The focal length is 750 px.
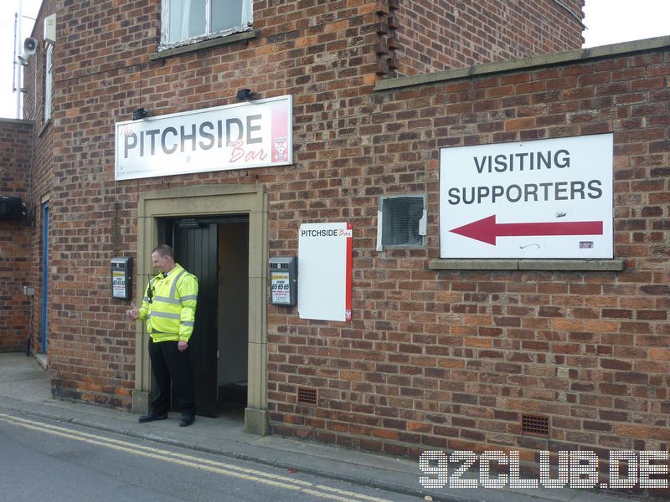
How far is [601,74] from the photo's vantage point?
6184 millimetres

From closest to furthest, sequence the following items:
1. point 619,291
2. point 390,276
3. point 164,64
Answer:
point 619,291
point 390,276
point 164,64

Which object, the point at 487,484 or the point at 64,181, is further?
the point at 64,181

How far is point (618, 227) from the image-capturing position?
606 centimetres

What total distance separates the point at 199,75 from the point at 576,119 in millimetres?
4545

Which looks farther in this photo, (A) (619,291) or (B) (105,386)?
(B) (105,386)

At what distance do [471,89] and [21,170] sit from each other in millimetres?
11309

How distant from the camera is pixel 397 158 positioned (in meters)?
7.29

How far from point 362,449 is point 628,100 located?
404 centimetres

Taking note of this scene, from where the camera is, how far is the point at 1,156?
1503 centimetres

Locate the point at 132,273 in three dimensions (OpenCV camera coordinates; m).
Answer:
(-2.54, 0.28, 9.45)

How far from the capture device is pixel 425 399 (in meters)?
7.05

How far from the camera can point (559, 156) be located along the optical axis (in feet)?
21.0

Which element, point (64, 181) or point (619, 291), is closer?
point (619, 291)

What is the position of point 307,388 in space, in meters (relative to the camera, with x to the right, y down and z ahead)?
(-0.28, 1.44, 7.86)

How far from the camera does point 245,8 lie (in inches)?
346

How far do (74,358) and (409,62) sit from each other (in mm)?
5826

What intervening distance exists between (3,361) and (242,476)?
29.2 feet

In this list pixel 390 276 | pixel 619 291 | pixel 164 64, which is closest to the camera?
pixel 619 291

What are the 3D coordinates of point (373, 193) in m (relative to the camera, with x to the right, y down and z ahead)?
(0.38, -0.57, 7.44)

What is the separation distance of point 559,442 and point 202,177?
4930mm

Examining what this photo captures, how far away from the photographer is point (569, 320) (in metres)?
6.27

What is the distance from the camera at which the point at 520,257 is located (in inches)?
258
